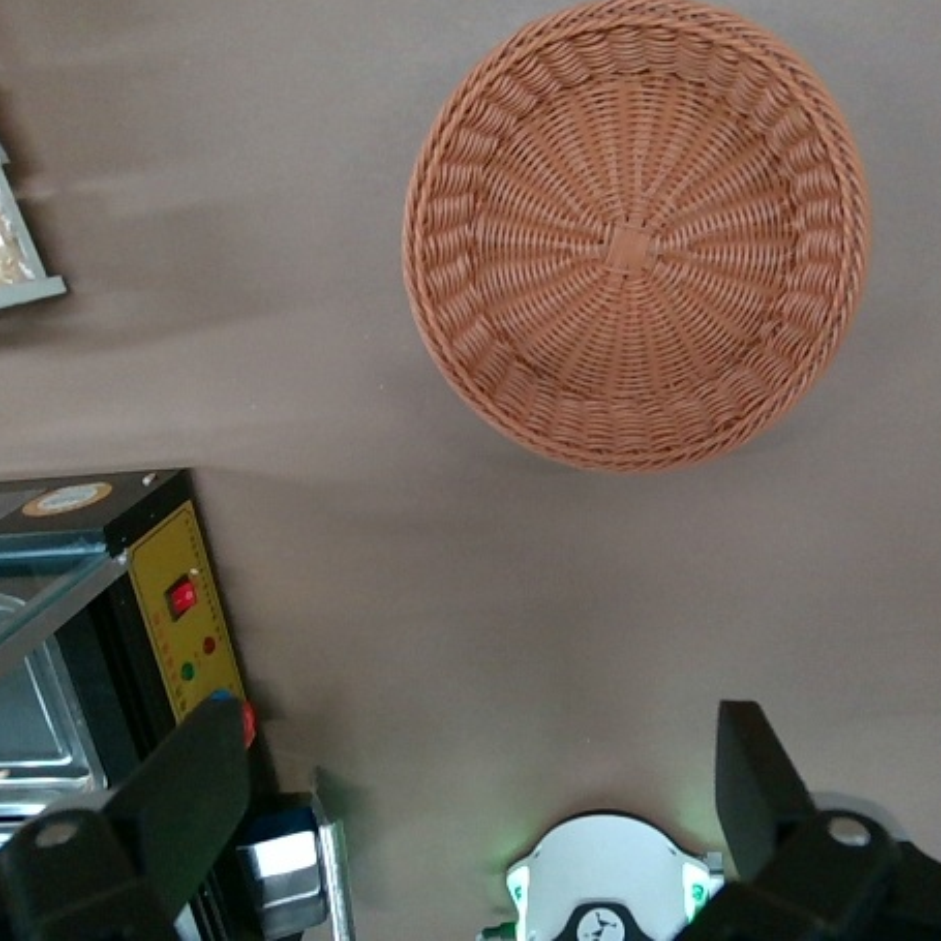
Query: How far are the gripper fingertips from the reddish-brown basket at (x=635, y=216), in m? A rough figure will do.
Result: 0.44
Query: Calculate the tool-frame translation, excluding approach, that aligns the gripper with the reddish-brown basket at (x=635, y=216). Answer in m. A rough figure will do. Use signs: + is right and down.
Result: 0.07, -0.15
